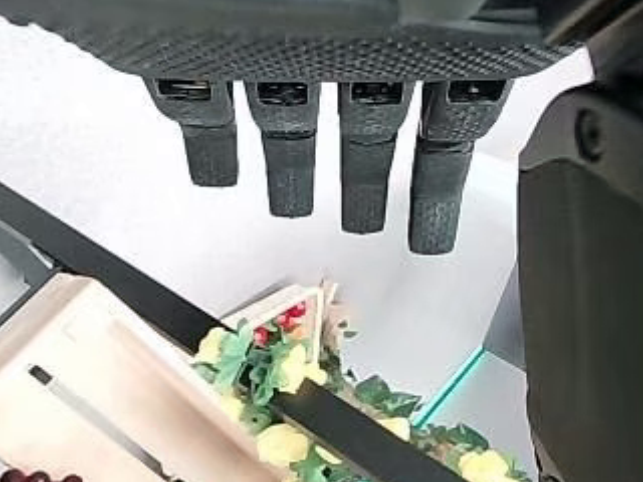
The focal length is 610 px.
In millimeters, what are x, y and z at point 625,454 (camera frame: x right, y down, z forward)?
(36, 25, 71)

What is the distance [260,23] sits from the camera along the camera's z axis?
2.46 inches

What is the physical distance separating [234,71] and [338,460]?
32.6 cm

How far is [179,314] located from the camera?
1.400 ft

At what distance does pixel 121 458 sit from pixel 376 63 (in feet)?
1.624

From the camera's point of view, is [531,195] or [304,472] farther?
[304,472]

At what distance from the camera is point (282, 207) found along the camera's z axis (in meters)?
0.178

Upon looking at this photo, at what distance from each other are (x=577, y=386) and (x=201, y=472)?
1.667ft

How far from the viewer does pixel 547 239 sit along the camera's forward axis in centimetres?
8.1

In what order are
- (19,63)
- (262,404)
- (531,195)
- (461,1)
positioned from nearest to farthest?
1. (461,1)
2. (531,195)
3. (262,404)
4. (19,63)

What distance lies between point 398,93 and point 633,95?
0.058 m

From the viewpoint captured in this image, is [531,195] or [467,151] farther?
[467,151]

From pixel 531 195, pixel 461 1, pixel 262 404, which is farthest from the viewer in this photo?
pixel 262 404

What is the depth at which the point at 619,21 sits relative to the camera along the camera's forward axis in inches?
2.46

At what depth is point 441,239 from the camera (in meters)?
0.169

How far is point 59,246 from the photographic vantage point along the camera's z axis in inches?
19.00

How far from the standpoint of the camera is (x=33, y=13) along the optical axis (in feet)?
0.206

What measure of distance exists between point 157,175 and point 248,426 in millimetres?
642

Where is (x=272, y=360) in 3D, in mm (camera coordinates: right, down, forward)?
(-32, 78, 394)

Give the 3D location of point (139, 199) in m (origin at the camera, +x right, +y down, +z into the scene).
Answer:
(-0.282, -0.064, 0.948)

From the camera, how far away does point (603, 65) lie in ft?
0.222

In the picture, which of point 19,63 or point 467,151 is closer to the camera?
point 467,151

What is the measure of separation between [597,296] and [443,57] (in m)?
0.035
